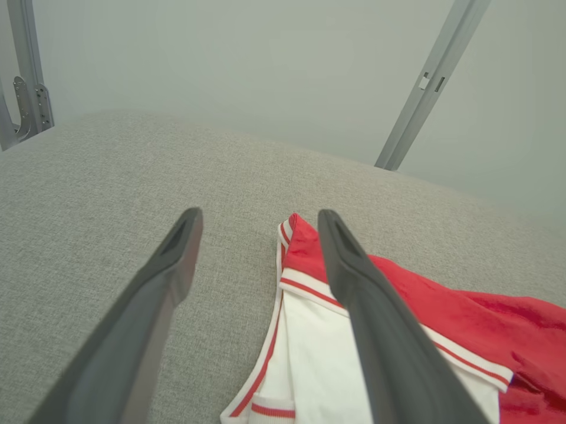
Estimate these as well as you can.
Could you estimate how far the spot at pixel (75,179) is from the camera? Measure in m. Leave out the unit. 0.270
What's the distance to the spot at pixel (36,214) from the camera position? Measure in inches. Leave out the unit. 8.9
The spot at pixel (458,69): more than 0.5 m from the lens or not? yes
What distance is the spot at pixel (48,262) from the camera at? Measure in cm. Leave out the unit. 19.6
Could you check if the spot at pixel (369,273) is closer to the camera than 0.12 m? yes
